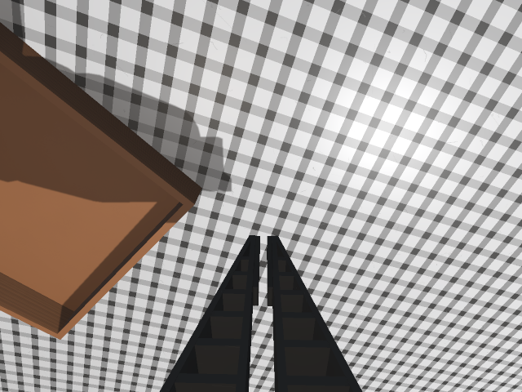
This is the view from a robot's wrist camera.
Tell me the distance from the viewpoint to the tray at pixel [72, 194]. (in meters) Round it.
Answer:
About 0.17 meters from the camera.
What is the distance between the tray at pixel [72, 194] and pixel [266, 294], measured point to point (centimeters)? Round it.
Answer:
I get 15 centimeters.
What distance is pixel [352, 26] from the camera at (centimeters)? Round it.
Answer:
Depth: 14 centimeters.
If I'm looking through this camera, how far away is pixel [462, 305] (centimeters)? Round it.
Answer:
I'd estimate 22 centimeters.
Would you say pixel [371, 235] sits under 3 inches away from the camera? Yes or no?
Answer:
no
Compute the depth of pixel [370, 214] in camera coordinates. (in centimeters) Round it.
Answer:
Roughly 18 centimeters from the viewpoint.
